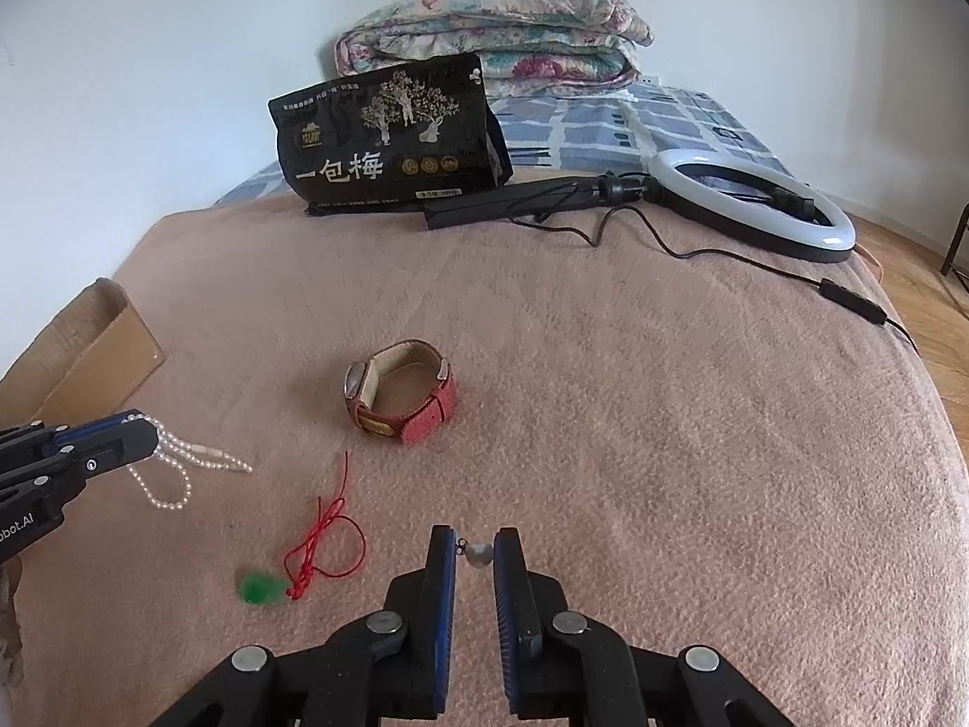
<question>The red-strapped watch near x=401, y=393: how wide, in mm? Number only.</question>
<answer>57</answer>
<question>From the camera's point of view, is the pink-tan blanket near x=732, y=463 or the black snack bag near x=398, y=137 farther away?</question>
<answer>black snack bag</answer>
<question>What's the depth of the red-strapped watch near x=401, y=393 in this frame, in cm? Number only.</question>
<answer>24.2</answer>
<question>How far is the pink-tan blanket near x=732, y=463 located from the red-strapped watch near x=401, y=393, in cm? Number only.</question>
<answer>18.1</answer>
